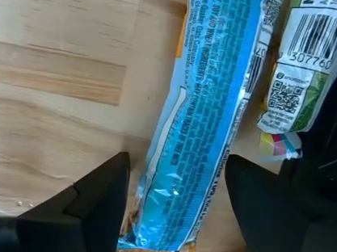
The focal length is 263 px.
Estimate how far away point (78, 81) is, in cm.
10.4
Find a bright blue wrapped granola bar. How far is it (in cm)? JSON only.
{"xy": [209, 104], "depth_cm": 8.9}
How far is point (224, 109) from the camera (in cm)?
8.9
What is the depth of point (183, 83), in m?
0.09
